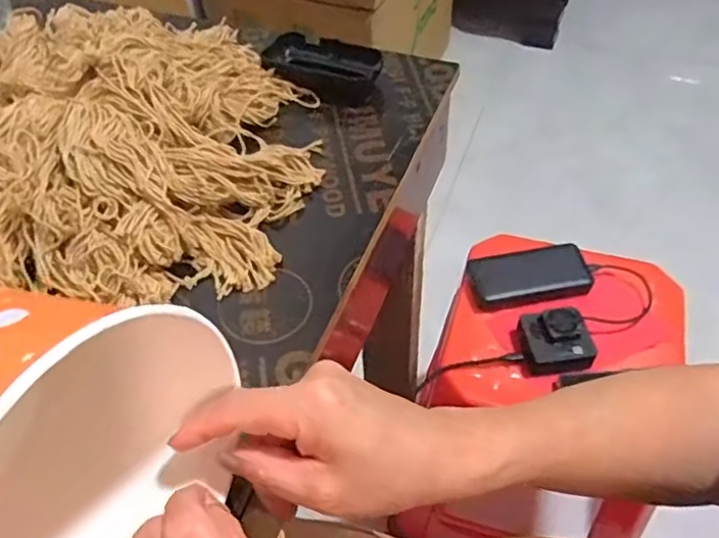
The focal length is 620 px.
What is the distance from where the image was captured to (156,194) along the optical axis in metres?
0.426

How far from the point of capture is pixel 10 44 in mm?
546

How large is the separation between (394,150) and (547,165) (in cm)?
124.5

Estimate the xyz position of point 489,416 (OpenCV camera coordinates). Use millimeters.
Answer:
(71, 80, 339)

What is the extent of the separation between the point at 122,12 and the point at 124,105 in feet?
0.560

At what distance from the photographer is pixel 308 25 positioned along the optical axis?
4.525 feet

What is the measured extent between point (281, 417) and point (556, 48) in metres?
2.102

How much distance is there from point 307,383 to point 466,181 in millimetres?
1404

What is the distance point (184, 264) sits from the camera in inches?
16.96

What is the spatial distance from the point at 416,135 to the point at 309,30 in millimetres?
986

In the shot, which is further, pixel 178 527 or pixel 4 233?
pixel 4 233

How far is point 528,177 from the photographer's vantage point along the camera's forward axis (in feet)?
5.434

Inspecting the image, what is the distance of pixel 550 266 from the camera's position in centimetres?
84.0

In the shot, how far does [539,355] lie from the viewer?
0.751 meters

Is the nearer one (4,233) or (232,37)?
(4,233)

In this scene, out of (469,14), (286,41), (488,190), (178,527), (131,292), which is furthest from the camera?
(469,14)

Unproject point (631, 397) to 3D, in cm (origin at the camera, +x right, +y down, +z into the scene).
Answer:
(15.4, 7.3, 35.4)

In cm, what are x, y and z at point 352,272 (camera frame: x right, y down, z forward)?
(-0.5, 0.2, 43.2)

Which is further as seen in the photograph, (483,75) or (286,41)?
(483,75)

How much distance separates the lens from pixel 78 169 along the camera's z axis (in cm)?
43.3

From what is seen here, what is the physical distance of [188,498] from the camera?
0.935 feet

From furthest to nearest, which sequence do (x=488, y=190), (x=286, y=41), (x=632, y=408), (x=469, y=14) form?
1. (x=469, y=14)
2. (x=488, y=190)
3. (x=286, y=41)
4. (x=632, y=408)

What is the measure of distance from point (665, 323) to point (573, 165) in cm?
91.2
